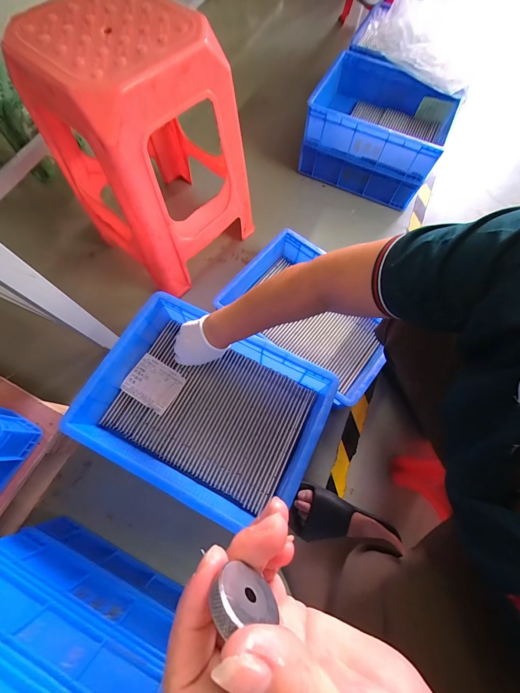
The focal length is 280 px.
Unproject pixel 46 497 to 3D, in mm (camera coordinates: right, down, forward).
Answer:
(-474, 335, 617)

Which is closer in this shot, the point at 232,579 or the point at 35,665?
the point at 232,579

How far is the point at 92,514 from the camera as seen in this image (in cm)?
59.6

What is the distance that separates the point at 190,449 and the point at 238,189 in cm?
61.9

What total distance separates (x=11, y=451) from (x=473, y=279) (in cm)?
72.6

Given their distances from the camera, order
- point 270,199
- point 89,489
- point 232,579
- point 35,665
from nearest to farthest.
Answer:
point 232,579 → point 35,665 → point 89,489 → point 270,199

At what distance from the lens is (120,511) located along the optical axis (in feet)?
1.975

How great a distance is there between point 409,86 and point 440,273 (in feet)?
3.111

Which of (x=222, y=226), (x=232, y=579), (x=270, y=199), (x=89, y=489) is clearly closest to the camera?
(x=232, y=579)

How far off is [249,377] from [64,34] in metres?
0.629

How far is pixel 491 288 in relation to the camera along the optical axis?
22.0cm

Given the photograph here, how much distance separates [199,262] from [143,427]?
1.656ft

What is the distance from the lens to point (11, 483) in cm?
52.6

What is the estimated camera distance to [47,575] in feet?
1.426

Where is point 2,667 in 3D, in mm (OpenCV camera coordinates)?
(-271, 338, 292)

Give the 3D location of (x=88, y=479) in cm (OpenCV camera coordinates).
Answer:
(-38.7, 29.9, 62.5)

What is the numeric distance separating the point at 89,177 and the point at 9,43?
29.1 cm

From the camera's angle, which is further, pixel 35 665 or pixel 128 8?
pixel 128 8

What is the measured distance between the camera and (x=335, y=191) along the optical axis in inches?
36.56

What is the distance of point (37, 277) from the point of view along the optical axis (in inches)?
16.51

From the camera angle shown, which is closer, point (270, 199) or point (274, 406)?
point (274, 406)

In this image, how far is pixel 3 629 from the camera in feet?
1.074

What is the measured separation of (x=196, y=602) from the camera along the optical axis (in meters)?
0.111
